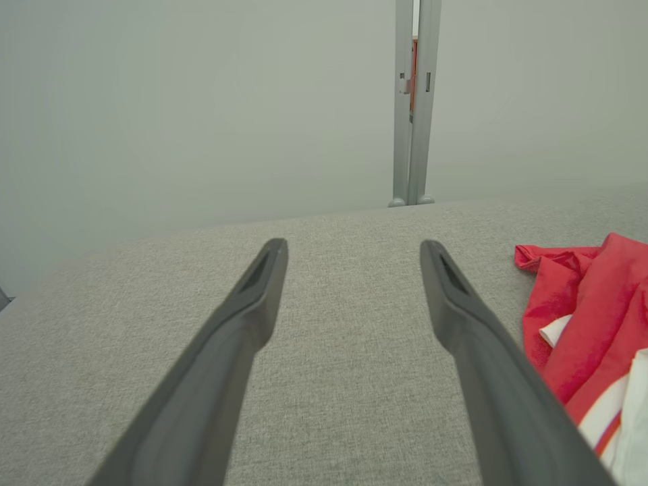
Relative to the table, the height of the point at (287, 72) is 5.5 inches.
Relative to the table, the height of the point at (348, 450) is 0.0 inches.
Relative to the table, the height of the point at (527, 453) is 5.3 inches.
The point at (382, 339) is 0.0 inches above the table.
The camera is 7.7 inches above the table.
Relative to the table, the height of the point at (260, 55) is 6.7 inches.
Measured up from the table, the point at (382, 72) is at 4.8 inches.
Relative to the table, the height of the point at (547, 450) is 5.4 inches.
